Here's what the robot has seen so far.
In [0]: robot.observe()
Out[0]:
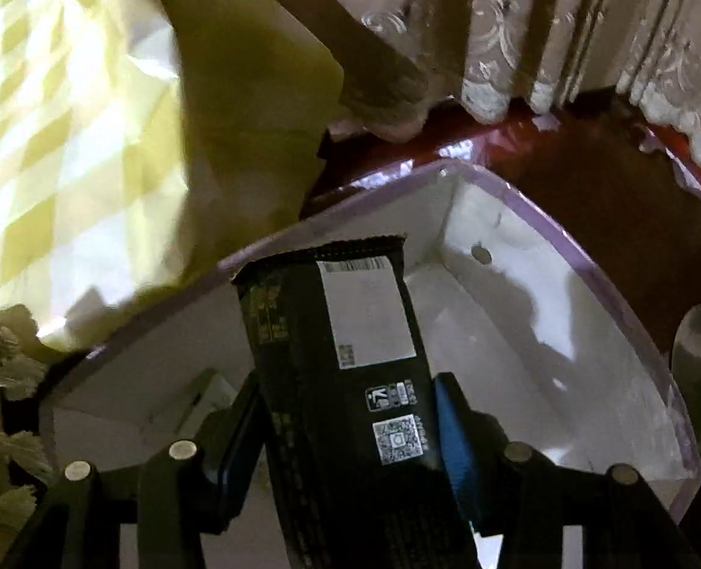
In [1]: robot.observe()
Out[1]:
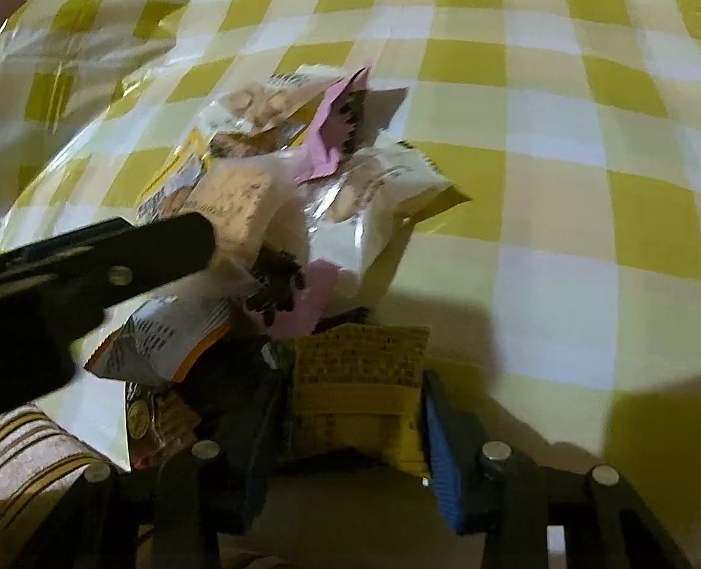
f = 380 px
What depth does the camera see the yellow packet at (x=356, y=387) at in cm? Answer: about 10.2 cm
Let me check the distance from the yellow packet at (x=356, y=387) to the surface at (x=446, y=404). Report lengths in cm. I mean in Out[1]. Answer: about 2.5 cm
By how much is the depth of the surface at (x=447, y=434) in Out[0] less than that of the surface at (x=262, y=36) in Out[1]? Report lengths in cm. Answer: 18.5 cm
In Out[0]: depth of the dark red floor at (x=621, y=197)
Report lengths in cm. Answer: about 95.7 cm
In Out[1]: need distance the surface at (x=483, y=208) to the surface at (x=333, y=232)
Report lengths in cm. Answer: about 6.8 cm
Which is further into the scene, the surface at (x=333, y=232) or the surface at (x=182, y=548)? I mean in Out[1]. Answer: the surface at (x=333, y=232)
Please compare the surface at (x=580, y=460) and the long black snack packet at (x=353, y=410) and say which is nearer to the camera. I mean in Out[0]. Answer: the long black snack packet at (x=353, y=410)
